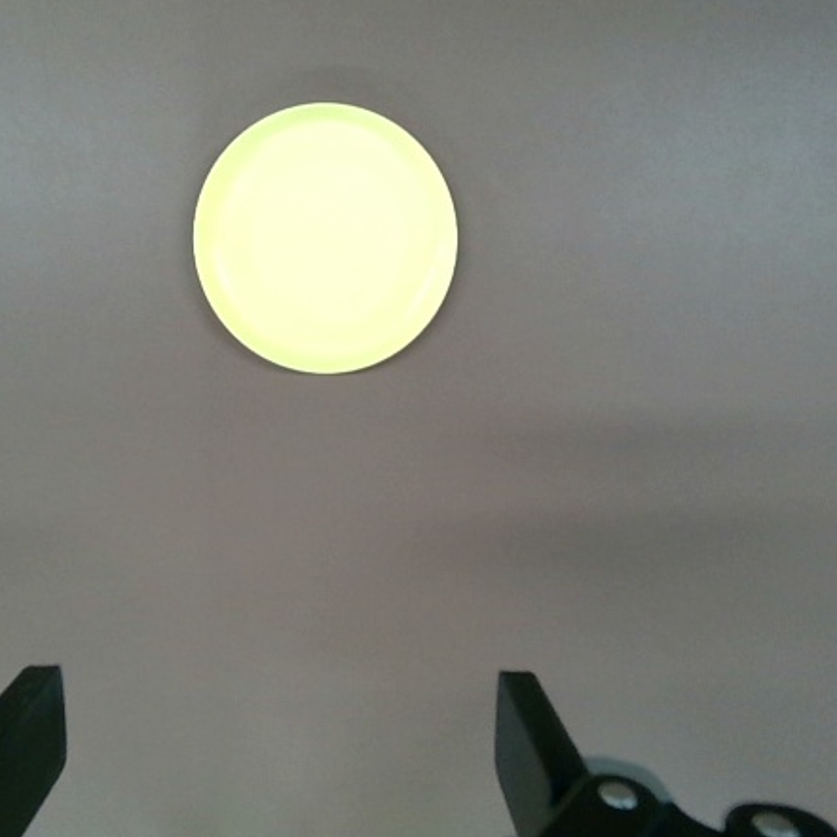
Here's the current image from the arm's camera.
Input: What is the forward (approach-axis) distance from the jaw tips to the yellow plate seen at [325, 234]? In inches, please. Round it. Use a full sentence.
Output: The approach-axis offset between the TCP and the yellow plate seen at [325, 234] is 15 in.
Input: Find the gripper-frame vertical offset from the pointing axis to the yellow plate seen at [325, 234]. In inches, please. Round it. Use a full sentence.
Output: In the gripper's frame, the vertical correction needed to align with the yellow plate seen at [325, 234] is 6 in up.
